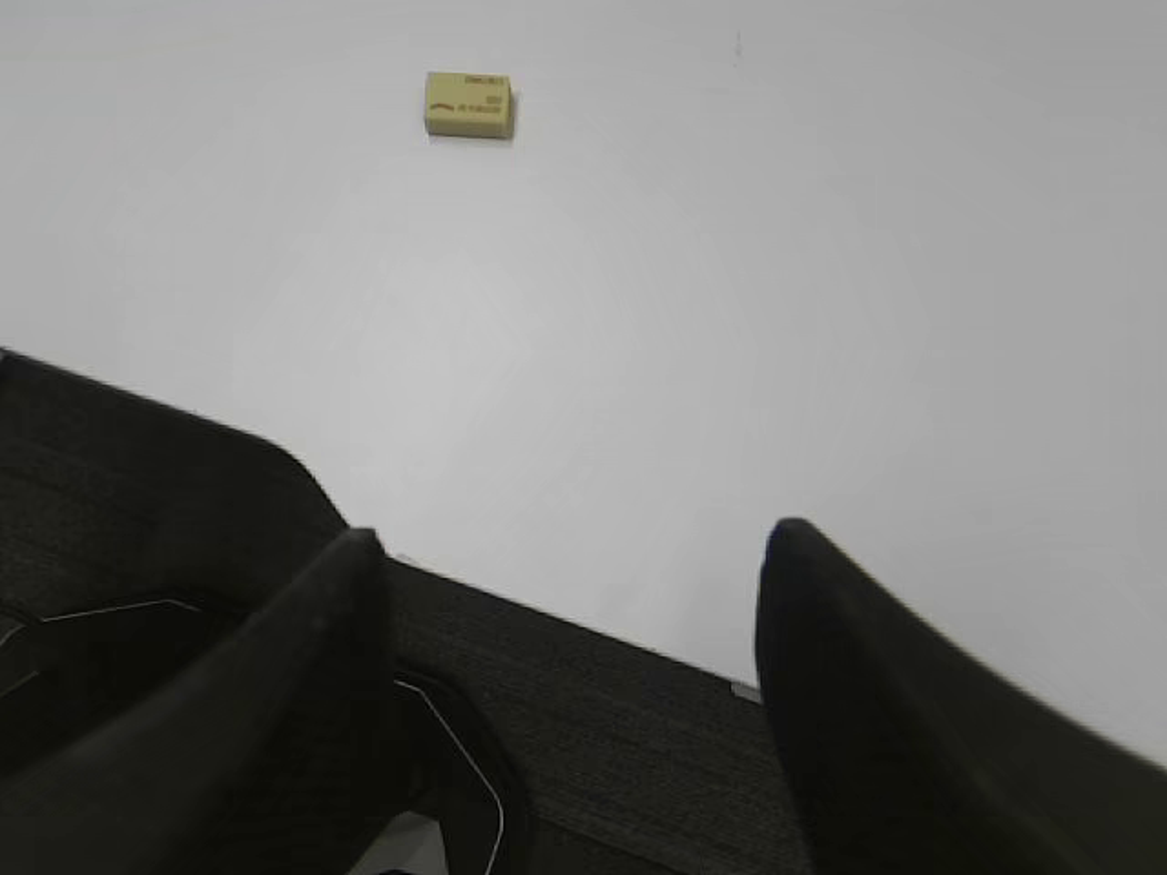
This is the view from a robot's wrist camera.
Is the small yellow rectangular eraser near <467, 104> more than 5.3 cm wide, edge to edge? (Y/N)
N
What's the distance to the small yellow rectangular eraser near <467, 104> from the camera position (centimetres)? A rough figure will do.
about 34 cm
